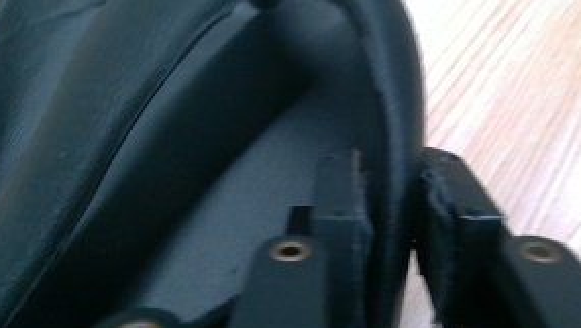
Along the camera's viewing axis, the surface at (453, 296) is 8 cm out.
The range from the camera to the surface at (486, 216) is 7 cm.
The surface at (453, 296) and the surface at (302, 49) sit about 9 cm from each other.
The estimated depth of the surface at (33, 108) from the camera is 12 cm.
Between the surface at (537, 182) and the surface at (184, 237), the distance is 12 cm.
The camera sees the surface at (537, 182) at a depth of 14 cm.
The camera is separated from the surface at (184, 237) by 12 cm.
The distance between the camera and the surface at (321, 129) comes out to 13 cm.
